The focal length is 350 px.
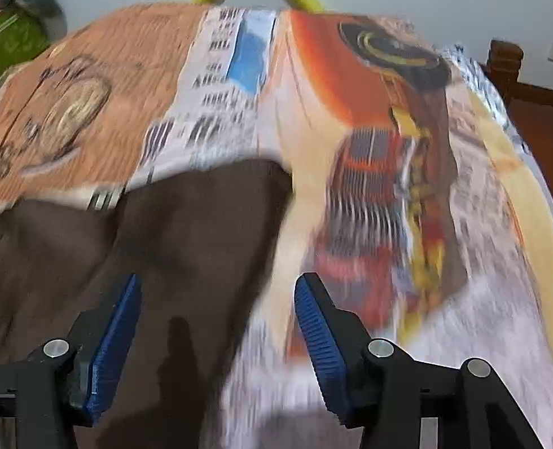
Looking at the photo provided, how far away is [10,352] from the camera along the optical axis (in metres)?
0.153

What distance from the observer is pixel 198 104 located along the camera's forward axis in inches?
13.93

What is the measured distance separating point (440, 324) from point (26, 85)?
652 millimetres

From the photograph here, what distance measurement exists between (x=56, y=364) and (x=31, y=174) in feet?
1.318

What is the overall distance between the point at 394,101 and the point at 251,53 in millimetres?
196

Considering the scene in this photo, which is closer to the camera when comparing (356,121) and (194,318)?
(194,318)

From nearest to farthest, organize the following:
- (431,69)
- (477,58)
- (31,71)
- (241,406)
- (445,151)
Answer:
(241,406), (445,151), (431,69), (31,71), (477,58)

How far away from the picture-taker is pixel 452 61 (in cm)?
39.0

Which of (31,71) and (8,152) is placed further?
(31,71)

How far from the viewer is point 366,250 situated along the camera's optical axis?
0.187 meters

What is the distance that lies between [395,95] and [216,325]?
0.312 metres

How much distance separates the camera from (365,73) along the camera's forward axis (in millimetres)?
371

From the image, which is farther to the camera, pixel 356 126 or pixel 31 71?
pixel 31 71

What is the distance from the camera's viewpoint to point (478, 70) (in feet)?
1.504

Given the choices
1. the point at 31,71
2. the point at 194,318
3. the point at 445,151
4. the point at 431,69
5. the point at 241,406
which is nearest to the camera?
the point at 241,406

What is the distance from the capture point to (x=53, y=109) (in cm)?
40.9

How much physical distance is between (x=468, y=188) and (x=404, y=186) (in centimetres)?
6.8

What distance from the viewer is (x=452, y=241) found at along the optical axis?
218mm

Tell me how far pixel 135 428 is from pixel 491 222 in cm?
29.5

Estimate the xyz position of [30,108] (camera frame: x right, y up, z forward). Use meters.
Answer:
(-0.378, 0.180, 0.420)

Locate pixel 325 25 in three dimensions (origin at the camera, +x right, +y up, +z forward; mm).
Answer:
(76, 266, 417)

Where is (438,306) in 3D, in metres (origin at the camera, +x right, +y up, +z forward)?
(0.084, -0.042, 0.162)

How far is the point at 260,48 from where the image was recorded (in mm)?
416
